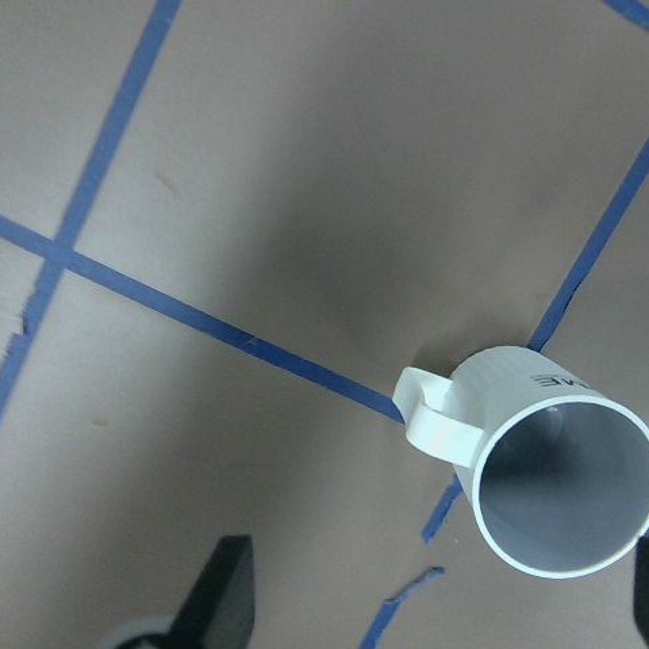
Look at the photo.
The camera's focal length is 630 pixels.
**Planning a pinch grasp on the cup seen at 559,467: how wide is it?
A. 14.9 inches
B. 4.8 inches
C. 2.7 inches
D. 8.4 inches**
C

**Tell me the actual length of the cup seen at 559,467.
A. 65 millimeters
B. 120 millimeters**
B

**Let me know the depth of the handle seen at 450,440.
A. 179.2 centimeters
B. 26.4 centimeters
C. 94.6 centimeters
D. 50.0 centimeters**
B

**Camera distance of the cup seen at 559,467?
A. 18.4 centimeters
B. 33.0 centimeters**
B

